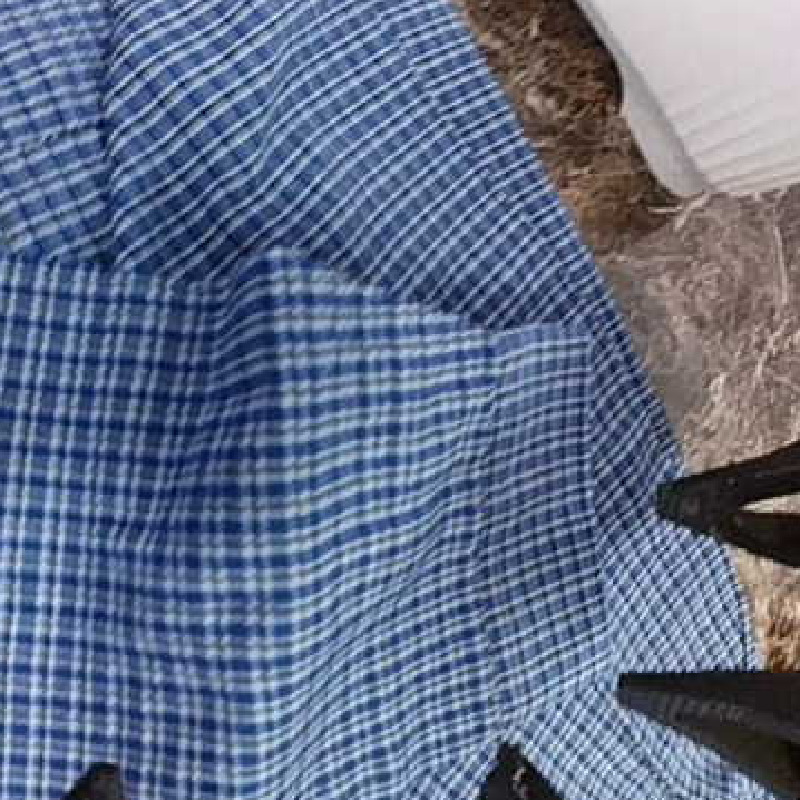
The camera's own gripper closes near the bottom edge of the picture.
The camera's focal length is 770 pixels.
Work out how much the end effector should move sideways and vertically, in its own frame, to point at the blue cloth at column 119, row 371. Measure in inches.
1.7 to the left, 0.8 up
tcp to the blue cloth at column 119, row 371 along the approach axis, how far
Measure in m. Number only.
0.097
